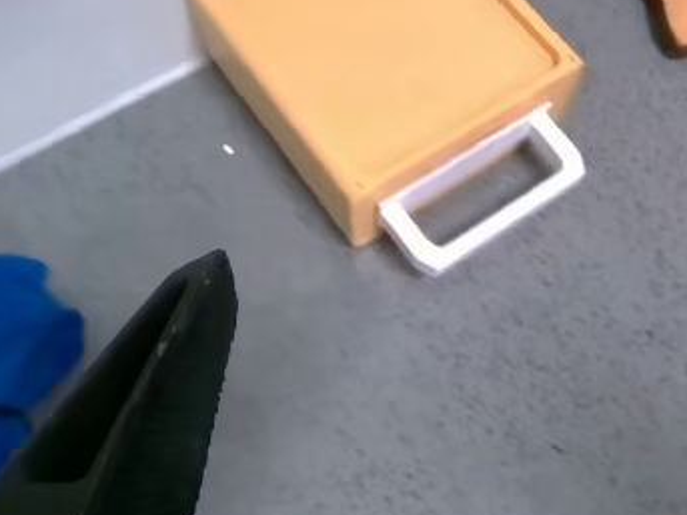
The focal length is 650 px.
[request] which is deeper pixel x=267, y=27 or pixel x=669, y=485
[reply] Pixel x=267, y=27
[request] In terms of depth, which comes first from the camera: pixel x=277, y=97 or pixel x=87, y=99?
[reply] Pixel x=277, y=97
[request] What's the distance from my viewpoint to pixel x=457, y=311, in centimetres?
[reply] 45.3 centimetres
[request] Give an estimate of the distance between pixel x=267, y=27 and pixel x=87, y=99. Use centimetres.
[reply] 15.2 centimetres
